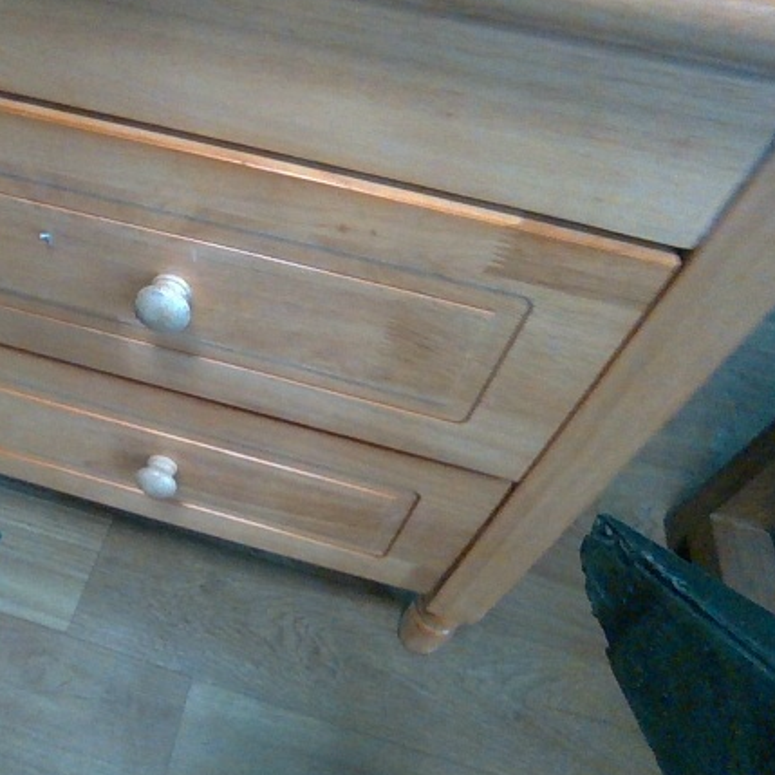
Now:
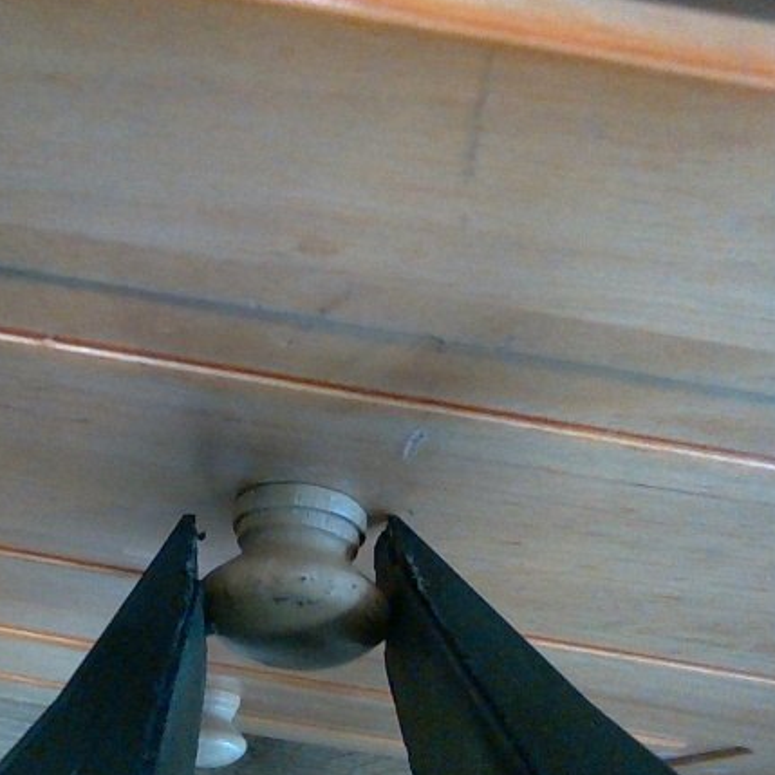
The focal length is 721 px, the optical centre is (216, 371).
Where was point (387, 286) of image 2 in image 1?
[172, 201]
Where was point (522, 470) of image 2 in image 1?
[221, 264]
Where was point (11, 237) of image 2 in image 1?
[93, 186]
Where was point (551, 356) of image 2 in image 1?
[211, 222]
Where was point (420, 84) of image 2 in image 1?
[169, 158]
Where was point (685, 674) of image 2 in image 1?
[329, 392]
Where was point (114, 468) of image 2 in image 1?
[114, 265]
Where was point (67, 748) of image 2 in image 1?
on the gripper
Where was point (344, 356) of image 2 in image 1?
[167, 221]
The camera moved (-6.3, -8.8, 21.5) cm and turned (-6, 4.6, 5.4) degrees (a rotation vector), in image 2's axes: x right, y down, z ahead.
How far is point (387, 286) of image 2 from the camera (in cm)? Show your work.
In image 1: (172, 201)
Lens distortion: small
Without the rotation = (172, 201) rotated by (6, -4.6, -5.4) degrees = (91, 125)
Shift in x = 91 - 387 = -296 px
Pixels from centre = 91 - 216 = -125 px
Depth = (focal length · move right - pixels from centre · move ahead) / shift = (721 · (-6.3) - (-125) · 21.5) / (-296) = (-4542.3 - (-2687.5)) / (-296) = -1854.8 / (-296) = 6.3 cm
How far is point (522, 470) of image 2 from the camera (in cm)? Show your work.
In image 1: (221, 264)
Lens distortion: small
Without the rotation = (221, 264) rotated by (6, -4.6, -5.4) degrees = (149, 188)
Shift in x = 149 - 522 = -373 px
Pixels from centre = 149 - 216 = -67 px
Depth = (focal length · move right - pixels from centre · move ahead) / shift = (721 · (-6.3) - (-67) · 21.5) / (-373) = (-4542.3 - (-1440.5)) / (-373) = -3101.8 / (-373) = 8.3 cm
